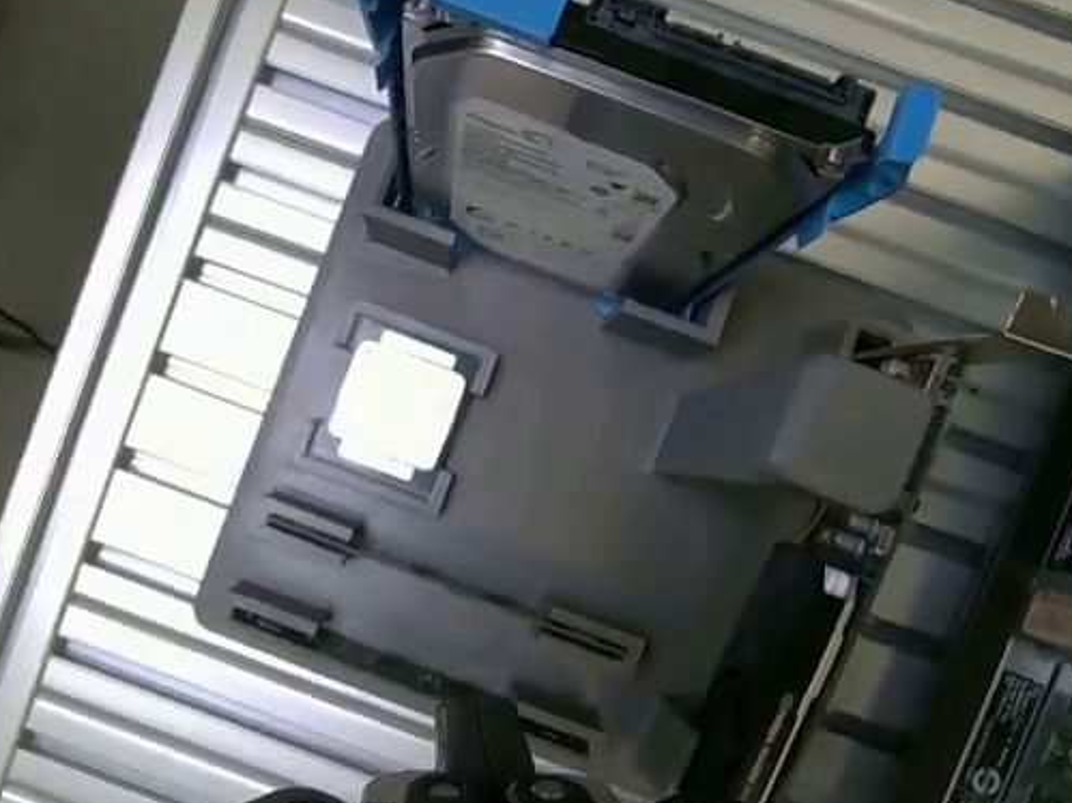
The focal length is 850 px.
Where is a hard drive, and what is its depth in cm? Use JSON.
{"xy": [621, 157], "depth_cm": 20.1}
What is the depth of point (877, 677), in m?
0.320
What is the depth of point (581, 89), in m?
0.178
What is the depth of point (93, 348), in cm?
33.0
